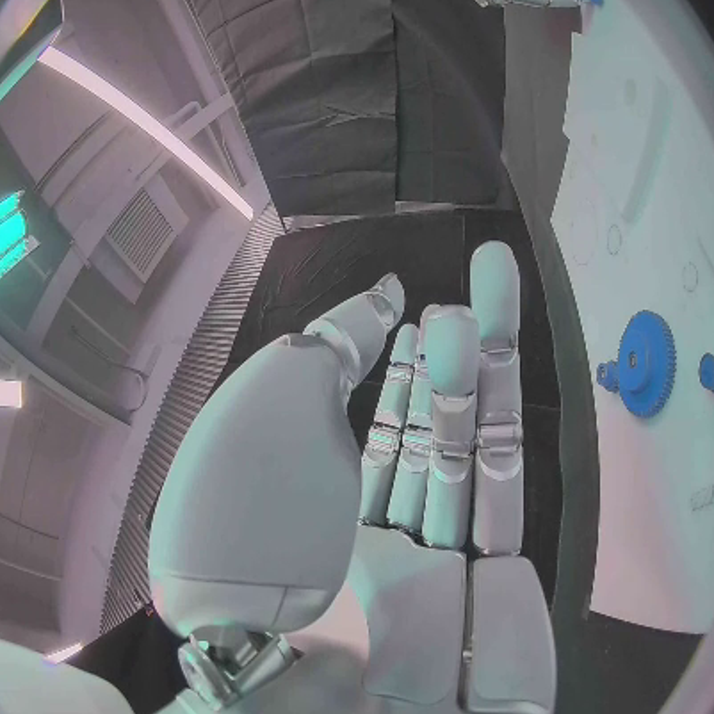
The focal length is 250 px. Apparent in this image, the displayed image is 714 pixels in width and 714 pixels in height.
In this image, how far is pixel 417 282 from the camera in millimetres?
1011

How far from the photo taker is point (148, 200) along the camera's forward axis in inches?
54.70

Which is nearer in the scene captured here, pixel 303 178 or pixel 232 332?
pixel 303 178

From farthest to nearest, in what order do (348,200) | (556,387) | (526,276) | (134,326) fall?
(134,326) → (348,200) → (526,276) → (556,387)

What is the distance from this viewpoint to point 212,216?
2.030 meters

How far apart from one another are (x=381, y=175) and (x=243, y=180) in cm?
204.0

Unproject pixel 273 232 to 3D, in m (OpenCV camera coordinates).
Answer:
(-0.654, -0.810, 1.793)

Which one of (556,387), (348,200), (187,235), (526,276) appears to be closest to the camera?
(556,387)

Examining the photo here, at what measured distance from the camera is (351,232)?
129.7 cm

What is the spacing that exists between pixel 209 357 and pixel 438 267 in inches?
55.00

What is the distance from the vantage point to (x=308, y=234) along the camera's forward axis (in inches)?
56.44

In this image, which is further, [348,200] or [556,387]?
[348,200]

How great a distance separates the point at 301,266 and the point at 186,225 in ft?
4.703

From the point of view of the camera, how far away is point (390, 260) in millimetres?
1110

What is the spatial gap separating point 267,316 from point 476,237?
1083 millimetres

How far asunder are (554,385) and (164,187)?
2.789 meters

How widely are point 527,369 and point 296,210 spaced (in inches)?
49.62

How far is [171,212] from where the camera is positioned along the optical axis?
1.618 meters

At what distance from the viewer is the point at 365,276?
1.120 meters

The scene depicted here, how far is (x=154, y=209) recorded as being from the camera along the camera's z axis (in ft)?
4.765

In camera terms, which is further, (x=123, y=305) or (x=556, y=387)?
(x=123, y=305)

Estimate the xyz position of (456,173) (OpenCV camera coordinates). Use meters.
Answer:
(0.459, -0.674, 0.961)

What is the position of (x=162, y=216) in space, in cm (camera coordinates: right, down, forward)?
(-161.2, -100.6, 154.4)
